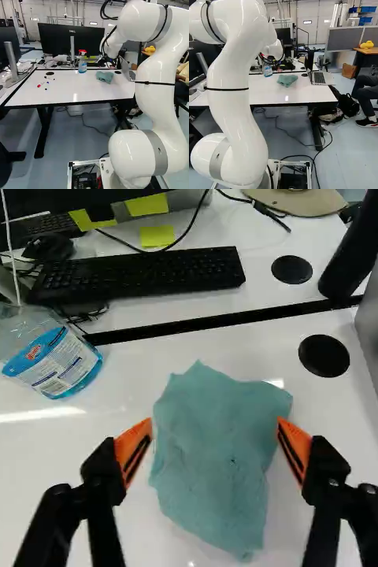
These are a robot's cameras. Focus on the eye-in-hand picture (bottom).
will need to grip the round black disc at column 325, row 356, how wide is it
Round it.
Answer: I'd say 4 inches.
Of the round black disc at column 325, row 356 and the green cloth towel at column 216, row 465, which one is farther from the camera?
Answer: That would be the round black disc.
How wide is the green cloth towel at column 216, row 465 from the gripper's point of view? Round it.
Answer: Close to 6 inches.
